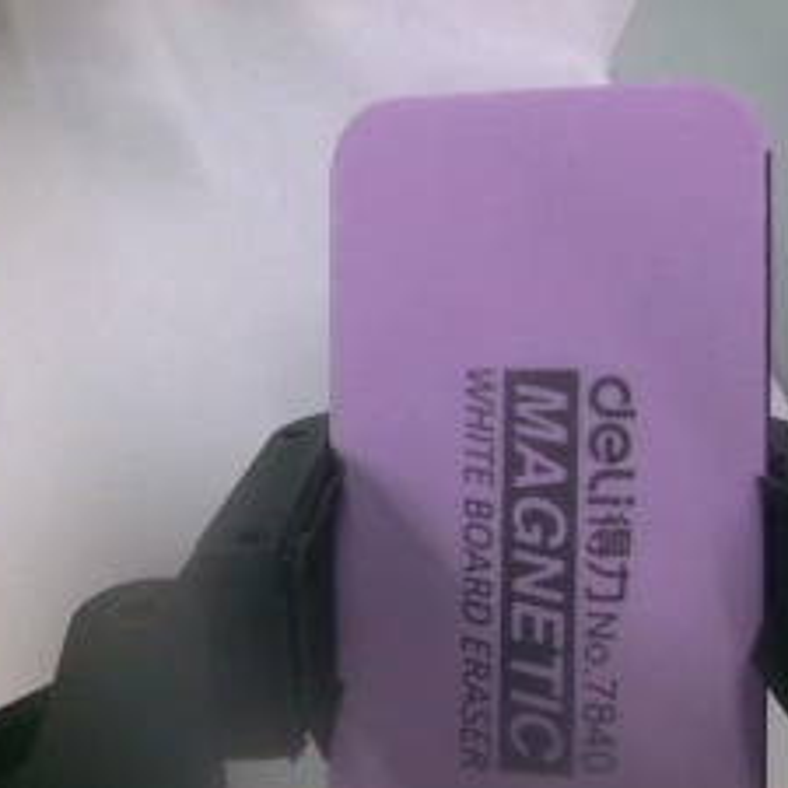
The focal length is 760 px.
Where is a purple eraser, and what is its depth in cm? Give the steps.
Pixel: (548, 215)
Endpoints: (344, 464), (761, 464)
Size in pixels = 761 - 344 = 417 px
Real size ≈ 4.2 cm
Distance from the camera = focal length · real size / size in pixels = 760 · 4.2 / 417 = 7.7 cm
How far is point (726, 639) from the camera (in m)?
0.074
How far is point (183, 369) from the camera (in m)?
0.191
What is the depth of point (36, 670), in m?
0.163
